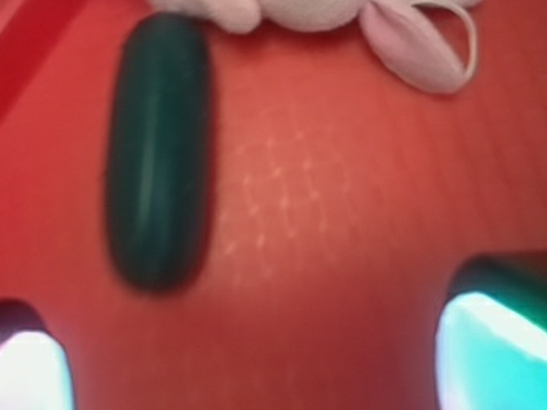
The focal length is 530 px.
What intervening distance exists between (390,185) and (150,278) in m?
0.067

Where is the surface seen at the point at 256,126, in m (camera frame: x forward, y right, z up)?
(0.146, -0.005, 0.022)

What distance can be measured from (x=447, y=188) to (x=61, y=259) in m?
0.107

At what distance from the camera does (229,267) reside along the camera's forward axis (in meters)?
0.142

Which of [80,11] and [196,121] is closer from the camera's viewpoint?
[196,121]

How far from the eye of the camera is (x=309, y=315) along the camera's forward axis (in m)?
0.140

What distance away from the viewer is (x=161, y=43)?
13.0 cm

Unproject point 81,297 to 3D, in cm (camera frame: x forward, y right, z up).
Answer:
(14.3, -5.2, -2.5)

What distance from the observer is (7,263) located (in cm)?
14.5

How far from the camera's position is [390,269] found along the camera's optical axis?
14.0 centimetres

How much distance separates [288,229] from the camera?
0.142 metres

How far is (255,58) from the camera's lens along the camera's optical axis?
0.148 meters

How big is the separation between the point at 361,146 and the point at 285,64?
0.032 meters

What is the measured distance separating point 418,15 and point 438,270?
0.219 ft

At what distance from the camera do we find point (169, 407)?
139mm

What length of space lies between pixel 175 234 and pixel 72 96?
0.057m

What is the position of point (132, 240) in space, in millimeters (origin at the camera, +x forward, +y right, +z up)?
(126, -34, -9)

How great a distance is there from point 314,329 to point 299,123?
0.055 m

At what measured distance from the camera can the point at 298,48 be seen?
0.484 ft
